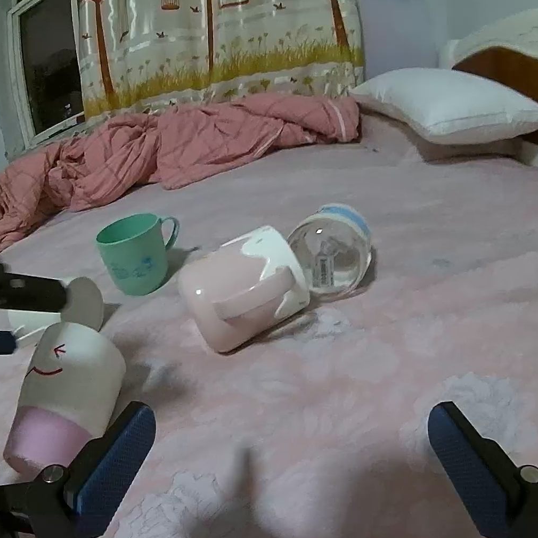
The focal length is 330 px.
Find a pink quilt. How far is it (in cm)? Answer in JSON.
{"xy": [181, 146], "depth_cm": 96.6}
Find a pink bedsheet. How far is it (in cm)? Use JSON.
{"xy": [516, 298], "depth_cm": 25.8}
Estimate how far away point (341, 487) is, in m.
0.154
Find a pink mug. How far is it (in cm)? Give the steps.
Position in the image: (238, 291)
Edge pixels: (192, 315), (297, 259)
Apparent span = sqrt((297 - 192)^2 + (315 - 259)^2) = 119 px
True span: about 9.2 cm
Depth = focal length * true span / apparent span = 330 * 9.2 / 119 = 25.5 cm
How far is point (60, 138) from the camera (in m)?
1.135
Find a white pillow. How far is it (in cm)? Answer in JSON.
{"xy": [454, 108], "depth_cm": 59.6}
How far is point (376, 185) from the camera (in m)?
0.614
